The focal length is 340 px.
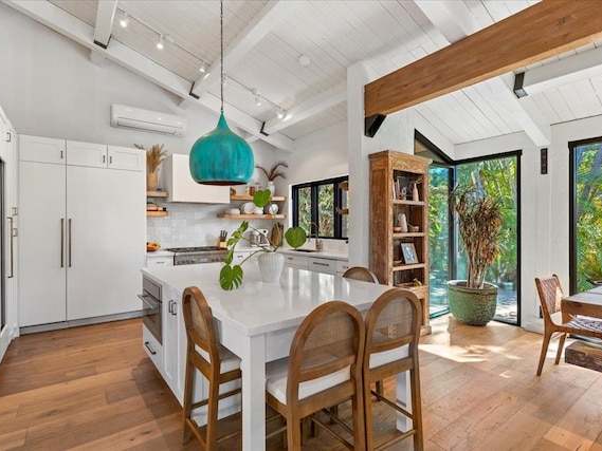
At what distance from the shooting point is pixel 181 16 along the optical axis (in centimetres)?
348

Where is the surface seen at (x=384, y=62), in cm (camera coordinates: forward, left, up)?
(345, -85, 166)

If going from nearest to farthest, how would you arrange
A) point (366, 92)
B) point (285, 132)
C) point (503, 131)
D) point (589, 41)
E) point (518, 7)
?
point (589, 41), point (518, 7), point (366, 92), point (503, 131), point (285, 132)

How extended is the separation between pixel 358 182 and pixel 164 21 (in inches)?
107

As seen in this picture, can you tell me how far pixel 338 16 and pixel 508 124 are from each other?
2.46 meters

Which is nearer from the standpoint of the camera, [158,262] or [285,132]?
[158,262]

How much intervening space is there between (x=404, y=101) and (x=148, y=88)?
3.74 m

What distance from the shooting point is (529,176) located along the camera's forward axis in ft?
13.2

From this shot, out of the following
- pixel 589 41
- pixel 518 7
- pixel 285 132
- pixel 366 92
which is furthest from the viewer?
pixel 285 132

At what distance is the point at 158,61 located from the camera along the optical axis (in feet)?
14.4

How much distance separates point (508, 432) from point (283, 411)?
1.53 m

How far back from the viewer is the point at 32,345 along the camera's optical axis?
3.33 meters

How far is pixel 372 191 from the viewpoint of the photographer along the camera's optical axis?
3566 mm

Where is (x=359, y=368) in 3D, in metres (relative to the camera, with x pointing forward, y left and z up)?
(1.53, -0.26, -0.65)

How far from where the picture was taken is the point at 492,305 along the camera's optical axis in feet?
13.4

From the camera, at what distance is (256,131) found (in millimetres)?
5295

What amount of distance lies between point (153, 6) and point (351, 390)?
156 inches

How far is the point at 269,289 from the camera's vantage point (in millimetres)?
2064

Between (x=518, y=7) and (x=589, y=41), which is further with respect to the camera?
(x=518, y=7)

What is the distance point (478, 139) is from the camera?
4481mm

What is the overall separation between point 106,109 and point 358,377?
4.76 m

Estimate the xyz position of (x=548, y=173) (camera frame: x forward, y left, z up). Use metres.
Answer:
(3.86, -2.81, 0.59)

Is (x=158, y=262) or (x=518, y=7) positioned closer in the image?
(x=518, y=7)
